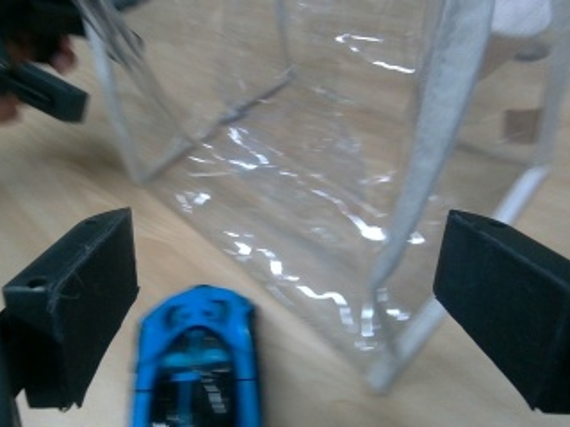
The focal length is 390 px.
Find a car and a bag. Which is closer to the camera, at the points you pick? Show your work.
Car: pixel (200, 365), depth ~ 19.6 cm
Bag: pixel (333, 152), depth ~ 32.2 cm
Compare the depths: 19.6 < 32.2
Closer: car
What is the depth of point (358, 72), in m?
0.398
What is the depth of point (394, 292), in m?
0.231
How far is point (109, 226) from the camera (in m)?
0.085
